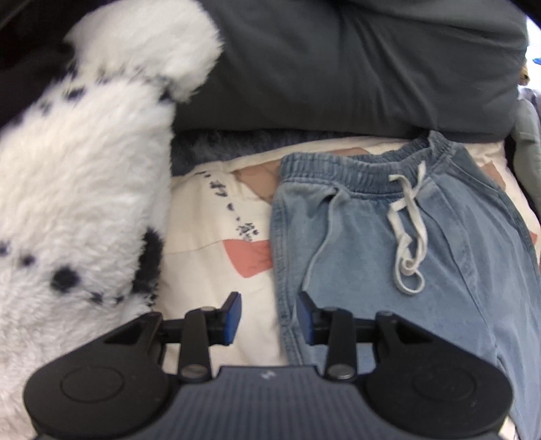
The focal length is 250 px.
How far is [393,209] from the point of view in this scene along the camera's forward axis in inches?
10.17

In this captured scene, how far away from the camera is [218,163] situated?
268 millimetres

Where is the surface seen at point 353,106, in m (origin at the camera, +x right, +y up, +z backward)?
(0.102, 0.150, -0.267)

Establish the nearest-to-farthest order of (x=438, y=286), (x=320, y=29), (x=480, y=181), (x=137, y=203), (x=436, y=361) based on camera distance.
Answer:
(x=436, y=361)
(x=137, y=203)
(x=320, y=29)
(x=438, y=286)
(x=480, y=181)

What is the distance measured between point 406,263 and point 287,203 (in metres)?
0.145

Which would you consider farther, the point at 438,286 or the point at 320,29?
the point at 438,286

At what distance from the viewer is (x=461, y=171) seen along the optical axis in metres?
0.327

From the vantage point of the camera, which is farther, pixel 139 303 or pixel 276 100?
pixel 276 100

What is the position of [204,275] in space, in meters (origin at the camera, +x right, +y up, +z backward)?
(-0.055, -0.039, -0.201)

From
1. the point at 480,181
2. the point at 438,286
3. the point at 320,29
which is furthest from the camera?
the point at 480,181

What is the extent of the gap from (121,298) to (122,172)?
59mm

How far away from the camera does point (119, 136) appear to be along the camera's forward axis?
9.0cm

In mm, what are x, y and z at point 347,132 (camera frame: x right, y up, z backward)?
(112, 140, -333)

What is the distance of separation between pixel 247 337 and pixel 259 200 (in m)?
0.135

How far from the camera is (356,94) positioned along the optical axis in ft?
0.826

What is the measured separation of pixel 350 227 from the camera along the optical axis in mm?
249

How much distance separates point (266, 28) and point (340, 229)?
0.685 ft

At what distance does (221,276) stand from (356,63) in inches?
10.34

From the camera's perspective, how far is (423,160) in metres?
0.284

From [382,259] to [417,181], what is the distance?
120mm

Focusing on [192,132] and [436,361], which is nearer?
[436,361]

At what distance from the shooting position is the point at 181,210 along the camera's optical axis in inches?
8.56

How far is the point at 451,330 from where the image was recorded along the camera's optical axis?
21.3 centimetres
